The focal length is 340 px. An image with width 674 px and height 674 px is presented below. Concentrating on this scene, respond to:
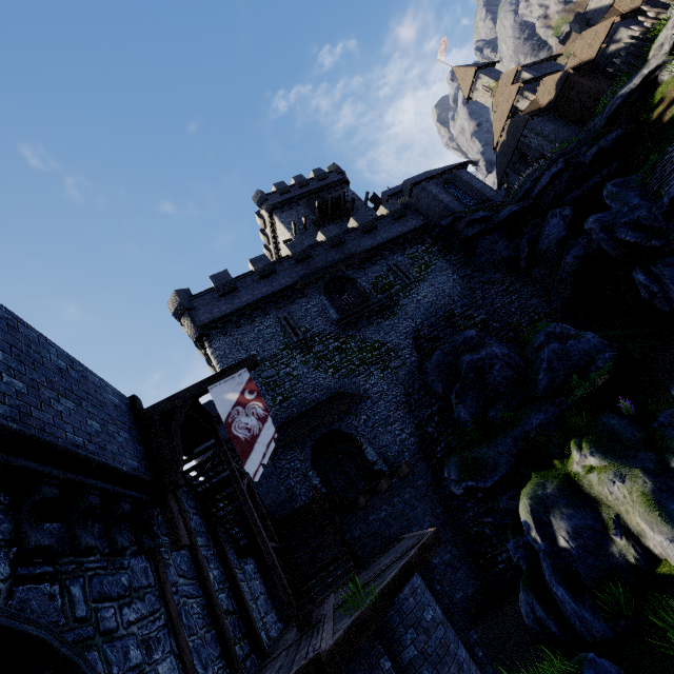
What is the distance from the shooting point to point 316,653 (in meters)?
5.86

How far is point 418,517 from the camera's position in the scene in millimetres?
16438

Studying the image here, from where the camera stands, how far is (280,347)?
2169cm

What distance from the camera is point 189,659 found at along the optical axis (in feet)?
20.7

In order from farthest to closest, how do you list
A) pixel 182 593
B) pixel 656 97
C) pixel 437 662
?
1. pixel 656 97
2. pixel 182 593
3. pixel 437 662

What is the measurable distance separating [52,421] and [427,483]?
53.4 feet

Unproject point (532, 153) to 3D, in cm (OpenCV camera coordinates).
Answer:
(1866, -1755, 3219)

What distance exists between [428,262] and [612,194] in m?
11.1

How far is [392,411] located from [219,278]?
1472cm

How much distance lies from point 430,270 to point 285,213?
1949 cm

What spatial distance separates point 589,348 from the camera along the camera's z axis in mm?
15422

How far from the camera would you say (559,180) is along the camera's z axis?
77.9 feet

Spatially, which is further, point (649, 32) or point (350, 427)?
point (649, 32)

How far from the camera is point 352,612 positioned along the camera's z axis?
7.32m

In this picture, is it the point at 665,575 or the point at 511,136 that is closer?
the point at 665,575

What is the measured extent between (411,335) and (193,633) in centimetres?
1824

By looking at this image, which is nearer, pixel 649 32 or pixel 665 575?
pixel 665 575

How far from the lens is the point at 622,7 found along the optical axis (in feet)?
96.8

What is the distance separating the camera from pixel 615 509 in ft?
31.0

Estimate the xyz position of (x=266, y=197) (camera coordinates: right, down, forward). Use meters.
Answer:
(-7.87, -15.68, 37.88)

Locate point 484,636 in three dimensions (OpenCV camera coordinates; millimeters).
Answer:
(5379, 10891, 12250)

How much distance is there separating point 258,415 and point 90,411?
136 inches

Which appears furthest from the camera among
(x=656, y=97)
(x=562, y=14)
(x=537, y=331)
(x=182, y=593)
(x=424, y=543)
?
(x=562, y=14)
